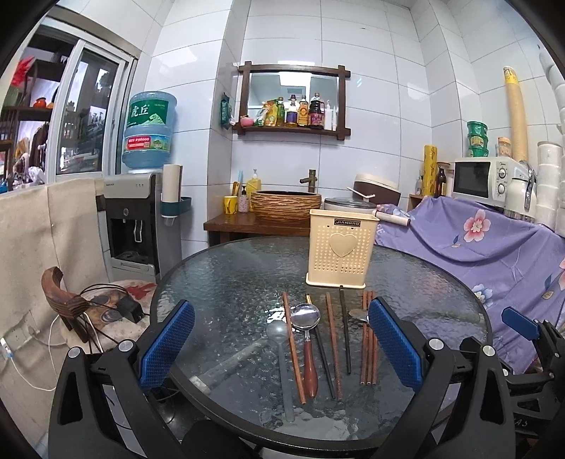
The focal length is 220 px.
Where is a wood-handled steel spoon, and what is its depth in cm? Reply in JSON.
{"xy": [307, 317], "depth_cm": 31.4}
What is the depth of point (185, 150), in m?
0.987
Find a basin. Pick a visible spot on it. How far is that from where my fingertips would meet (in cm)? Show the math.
Where the fingertips would meet: at (281, 293), depth ≈ 13.1 cm
Basin: at (286, 208), depth ≈ 101.6 cm
Ahead = object depth - fingertip depth = 101.6 - 13.1 = 88.5 cm
Right of the fingertips ≈ 1.9 cm
Down from the fingertips ≈ -17.0 cm
Straight-line distance = sqrt(ahead^2 + right^2 + down^2) = sqrt(88.5^2 + 1.9^2 + (-17.0)^2) = 90.1 cm
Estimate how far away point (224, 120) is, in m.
1.045
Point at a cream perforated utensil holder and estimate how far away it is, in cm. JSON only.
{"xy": [340, 248], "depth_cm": 42.4}
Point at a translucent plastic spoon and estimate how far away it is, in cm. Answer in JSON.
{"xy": [280, 349], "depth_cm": 26.7}
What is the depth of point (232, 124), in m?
1.093
